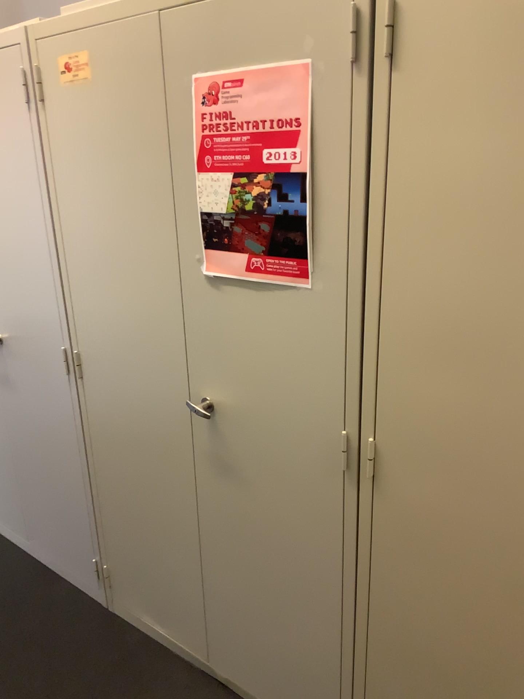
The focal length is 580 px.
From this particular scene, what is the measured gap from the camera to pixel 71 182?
1.61m

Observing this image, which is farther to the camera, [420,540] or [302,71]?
[420,540]

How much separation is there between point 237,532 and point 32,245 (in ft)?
3.56

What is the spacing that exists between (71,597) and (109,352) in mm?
1055

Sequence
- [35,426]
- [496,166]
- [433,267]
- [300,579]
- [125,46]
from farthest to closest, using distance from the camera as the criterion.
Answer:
[35,426], [300,579], [125,46], [433,267], [496,166]

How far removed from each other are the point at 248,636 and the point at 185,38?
5.05 ft

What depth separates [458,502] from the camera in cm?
111

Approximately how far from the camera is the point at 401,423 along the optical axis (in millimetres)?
1140

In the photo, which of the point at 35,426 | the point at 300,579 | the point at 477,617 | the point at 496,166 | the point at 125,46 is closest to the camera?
the point at 496,166

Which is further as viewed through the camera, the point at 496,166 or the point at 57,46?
the point at 57,46

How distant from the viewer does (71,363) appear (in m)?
1.85

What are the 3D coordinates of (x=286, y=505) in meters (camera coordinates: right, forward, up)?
(0.06, 1.40, -0.39)

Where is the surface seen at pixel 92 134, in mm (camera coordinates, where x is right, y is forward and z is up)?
(-432, 1490, 535)

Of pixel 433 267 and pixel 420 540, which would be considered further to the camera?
pixel 420 540

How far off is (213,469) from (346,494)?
0.42m

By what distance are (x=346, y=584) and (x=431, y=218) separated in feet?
2.80

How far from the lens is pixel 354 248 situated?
110cm

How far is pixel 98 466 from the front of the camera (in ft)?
6.29

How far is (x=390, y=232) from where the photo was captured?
3.44ft

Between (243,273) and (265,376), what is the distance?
0.24 m

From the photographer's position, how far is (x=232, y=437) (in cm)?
146

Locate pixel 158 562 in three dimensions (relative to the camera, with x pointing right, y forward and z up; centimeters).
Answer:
(-33, 185, -70)

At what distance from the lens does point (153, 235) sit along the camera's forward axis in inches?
57.0
